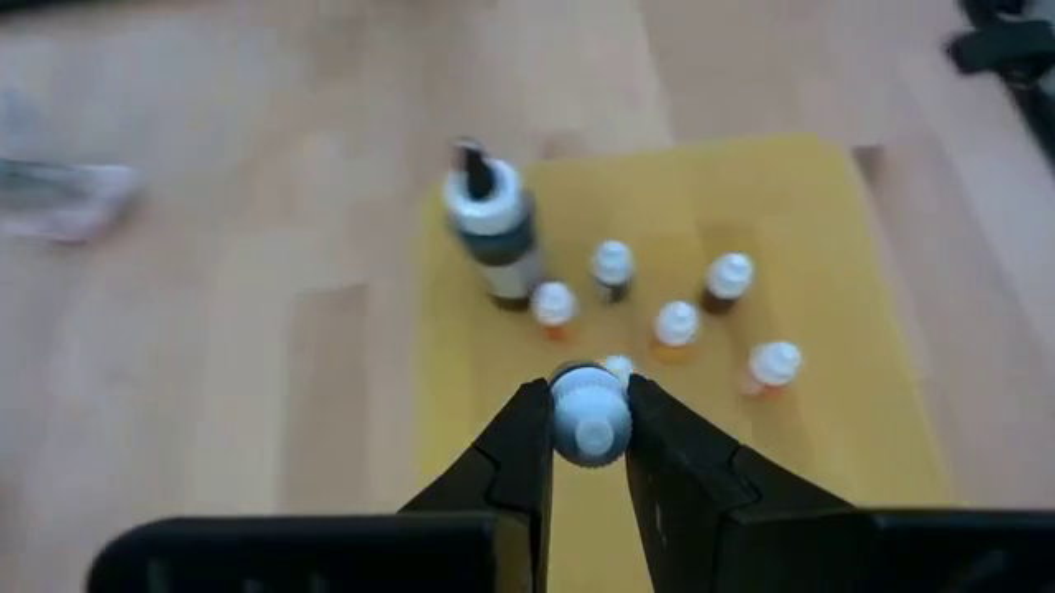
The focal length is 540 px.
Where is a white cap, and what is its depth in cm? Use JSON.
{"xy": [679, 318], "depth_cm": 23.1}
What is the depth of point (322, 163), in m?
0.338
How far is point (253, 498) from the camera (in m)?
0.268
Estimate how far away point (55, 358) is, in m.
0.310
